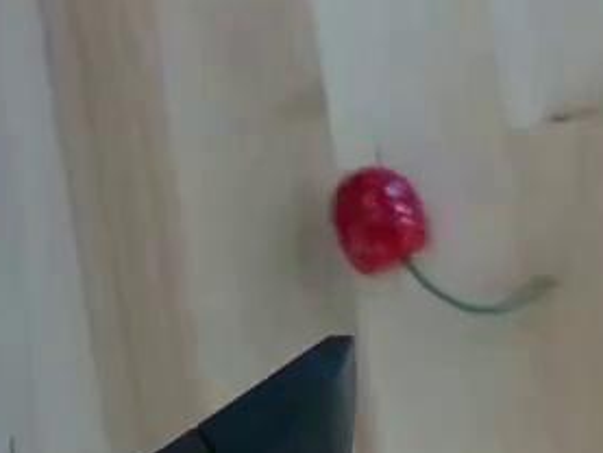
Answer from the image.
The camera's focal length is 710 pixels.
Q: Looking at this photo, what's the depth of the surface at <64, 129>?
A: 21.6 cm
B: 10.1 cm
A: A: 21.6 cm
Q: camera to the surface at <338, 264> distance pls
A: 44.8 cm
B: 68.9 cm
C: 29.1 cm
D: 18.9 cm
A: D: 18.9 cm
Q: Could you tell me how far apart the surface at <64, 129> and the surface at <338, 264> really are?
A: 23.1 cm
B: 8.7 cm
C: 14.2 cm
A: B: 8.7 cm
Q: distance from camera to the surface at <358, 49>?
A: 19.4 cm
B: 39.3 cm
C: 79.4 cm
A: A: 19.4 cm
